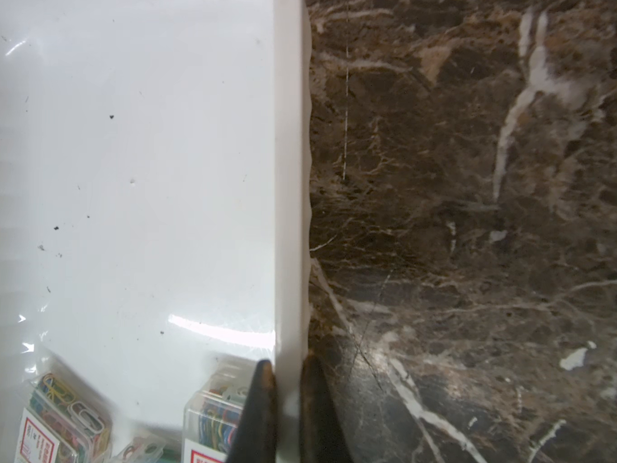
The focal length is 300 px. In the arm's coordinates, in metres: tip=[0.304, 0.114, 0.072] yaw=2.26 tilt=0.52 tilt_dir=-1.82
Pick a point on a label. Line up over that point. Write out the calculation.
Label: at (37, 446)
Spot straight below the gripper: (290, 379)
Gap right in the image ≈ -0.171 m
Gap up in the image ≈ -0.091 m
Image right, in the arm's axes = (cos(yaw), sin(yaw)) = (cos(2.26), sin(2.26)) = (-0.636, 0.772)
Image up, in the arm's axes = (-sin(yaw), cos(yaw)) = (-0.772, -0.636)
Move = gap right · image right + gap up · image up = -0.171 · (-0.636, 0.772) + (-0.091) · (-0.772, -0.636) = (0.179, -0.074) m
New position = tip + move = (0.304, 0.114) + (0.179, -0.074) = (0.483, 0.040) m
Distance to move = √(0.179² + (-0.074)²) = 0.194 m
Already lined up (within 0.02 m)? 0.194 ≥ 0.02, so no
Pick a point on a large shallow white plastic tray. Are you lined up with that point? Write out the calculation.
Large shallow white plastic tray: at (83, 117)
Spot straight below the gripper: (290, 379)
Gap right in the image ≈ -0.136 m
Gap up in the image ≈ 0.091 m
Image right, in the arm's axes = (cos(yaw), sin(yaw)) = (cos(2.26), sin(2.26)) = (-0.636, 0.772)
Image up, in the arm's axes = (-sin(yaw), cos(yaw)) = (-0.772, -0.636)
Move = gap right · image right + gap up · image up = -0.136 · (-0.636, 0.772) + 0.091 · (-0.772, -0.636) = (0.016, -0.163) m
New position = tip + move = (0.304, 0.114) + (0.016, -0.163) = (0.320, -0.049) m
Distance to move = √(0.016² + (-0.163)²) = 0.164 m
Lined up (within 0.02 m)? 0.164 ≥ 0.02, so no
